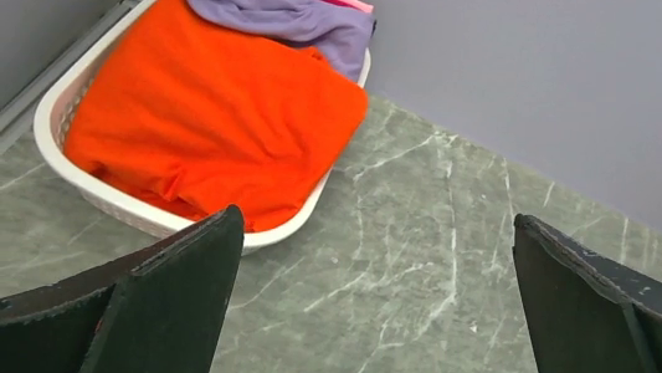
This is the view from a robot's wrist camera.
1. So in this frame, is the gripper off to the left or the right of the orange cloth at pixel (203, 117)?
Right
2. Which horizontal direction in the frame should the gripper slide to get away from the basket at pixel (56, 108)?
Right
